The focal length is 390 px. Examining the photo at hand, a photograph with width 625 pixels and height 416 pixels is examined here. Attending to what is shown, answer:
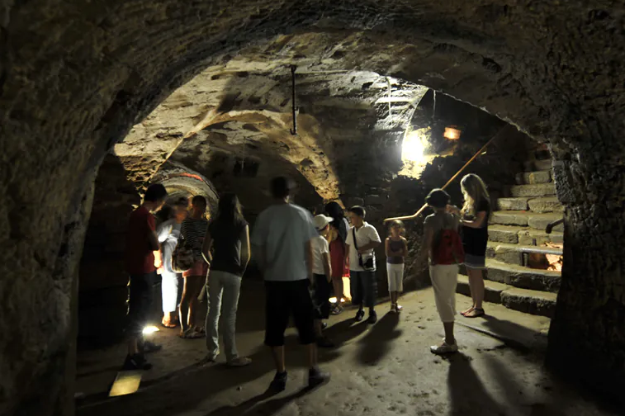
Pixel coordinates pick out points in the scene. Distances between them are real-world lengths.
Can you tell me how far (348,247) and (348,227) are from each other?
10.5 inches

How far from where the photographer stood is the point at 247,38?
8.10ft

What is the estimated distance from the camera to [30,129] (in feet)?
4.84

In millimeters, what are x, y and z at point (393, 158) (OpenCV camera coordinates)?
(1375, -847, 6586)

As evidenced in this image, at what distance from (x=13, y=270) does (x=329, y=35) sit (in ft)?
10.3

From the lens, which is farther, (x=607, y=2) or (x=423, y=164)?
(x=423, y=164)

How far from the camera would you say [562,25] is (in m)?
2.32

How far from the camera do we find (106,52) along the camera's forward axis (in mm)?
1663

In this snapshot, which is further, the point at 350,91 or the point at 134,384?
the point at 350,91

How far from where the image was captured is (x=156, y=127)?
16.6 feet

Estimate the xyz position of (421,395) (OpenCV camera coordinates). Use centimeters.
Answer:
(80, 137, 288)

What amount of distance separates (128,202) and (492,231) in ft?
18.0

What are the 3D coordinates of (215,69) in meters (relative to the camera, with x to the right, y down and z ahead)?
(-1.04, -1.50, 4.27)

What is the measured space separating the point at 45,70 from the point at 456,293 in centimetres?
563

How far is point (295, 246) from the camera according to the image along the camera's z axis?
2945mm

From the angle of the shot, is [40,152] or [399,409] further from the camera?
[399,409]

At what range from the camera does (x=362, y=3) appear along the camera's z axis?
7.69 feet

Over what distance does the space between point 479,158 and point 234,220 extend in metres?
5.85

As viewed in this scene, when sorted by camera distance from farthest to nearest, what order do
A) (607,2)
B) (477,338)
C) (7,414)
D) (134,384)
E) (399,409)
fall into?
(477,338) > (134,384) > (399,409) > (607,2) > (7,414)

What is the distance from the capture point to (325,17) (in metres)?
2.48

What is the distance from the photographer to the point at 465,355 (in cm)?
356

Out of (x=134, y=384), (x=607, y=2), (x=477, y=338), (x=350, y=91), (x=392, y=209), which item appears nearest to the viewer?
(x=607, y=2)

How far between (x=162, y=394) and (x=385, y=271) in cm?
422
